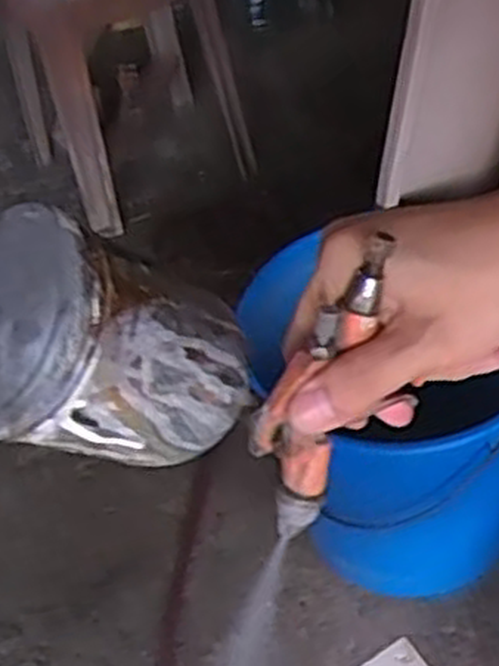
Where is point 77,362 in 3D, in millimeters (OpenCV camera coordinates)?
(-54, 9, 304)

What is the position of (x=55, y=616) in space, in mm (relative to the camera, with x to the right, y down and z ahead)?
(-228, 334, 1155)

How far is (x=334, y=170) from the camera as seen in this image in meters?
1.725

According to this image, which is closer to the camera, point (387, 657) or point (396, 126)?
point (387, 657)

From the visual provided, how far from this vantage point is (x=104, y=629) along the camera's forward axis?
3.739 feet

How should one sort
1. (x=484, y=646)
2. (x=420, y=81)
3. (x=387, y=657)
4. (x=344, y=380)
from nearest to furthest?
1. (x=344, y=380)
2. (x=387, y=657)
3. (x=420, y=81)
4. (x=484, y=646)

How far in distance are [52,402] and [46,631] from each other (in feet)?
2.953

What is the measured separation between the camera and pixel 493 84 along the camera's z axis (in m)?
1.009

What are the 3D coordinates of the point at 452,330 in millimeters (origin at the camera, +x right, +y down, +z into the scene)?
(76, -1, 346)

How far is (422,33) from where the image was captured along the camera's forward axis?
2.779ft

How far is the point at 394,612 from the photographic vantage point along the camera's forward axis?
43.65 inches

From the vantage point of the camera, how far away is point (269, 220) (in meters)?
1.685

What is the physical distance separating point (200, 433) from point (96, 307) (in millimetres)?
75

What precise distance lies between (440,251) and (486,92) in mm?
735

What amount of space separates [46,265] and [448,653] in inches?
34.77

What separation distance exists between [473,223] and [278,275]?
68.4 centimetres

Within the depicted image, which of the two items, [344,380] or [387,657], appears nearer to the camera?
[344,380]

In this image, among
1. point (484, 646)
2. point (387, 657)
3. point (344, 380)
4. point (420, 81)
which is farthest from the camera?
point (484, 646)

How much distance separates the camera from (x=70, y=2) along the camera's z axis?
1464 millimetres

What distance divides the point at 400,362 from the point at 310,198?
4.545ft

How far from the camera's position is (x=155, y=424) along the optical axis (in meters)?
0.342

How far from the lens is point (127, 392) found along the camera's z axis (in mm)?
324
